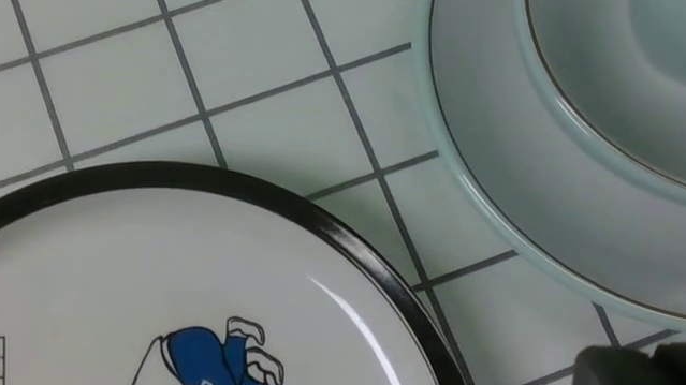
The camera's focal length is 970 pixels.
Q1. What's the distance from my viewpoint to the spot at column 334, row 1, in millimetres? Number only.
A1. 336

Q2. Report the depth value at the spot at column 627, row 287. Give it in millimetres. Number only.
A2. 297

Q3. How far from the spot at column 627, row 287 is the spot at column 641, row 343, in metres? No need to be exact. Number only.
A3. 0.02

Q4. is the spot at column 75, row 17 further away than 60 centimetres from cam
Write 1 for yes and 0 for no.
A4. 0

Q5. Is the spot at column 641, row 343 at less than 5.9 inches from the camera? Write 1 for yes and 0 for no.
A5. 0

